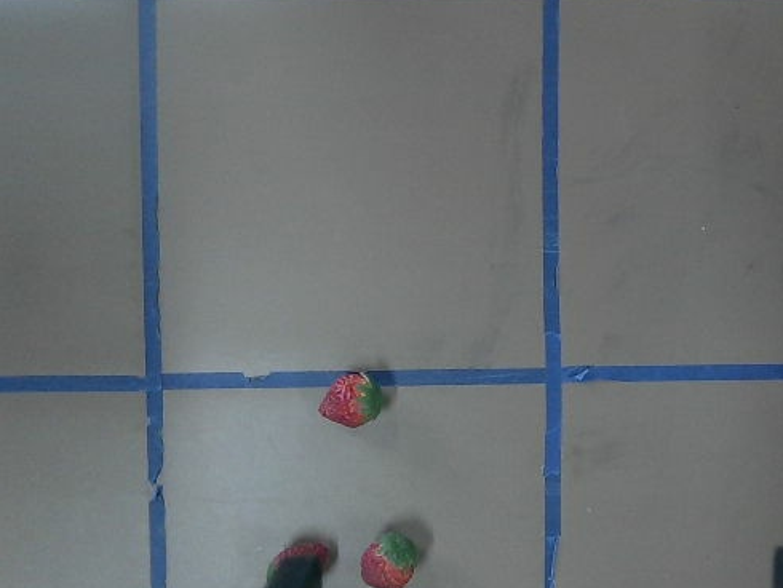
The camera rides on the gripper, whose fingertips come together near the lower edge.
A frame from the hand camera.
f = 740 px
Estimate how far the strawberry at (353,401) sits to the left or right of the gripper tips.
a) right: 9.2 cm
b) left: 9.2 cm
b)

How far does the camera sit from the strawberry at (353,401)?
a) 43.1 cm
b) 24.3 cm
a)

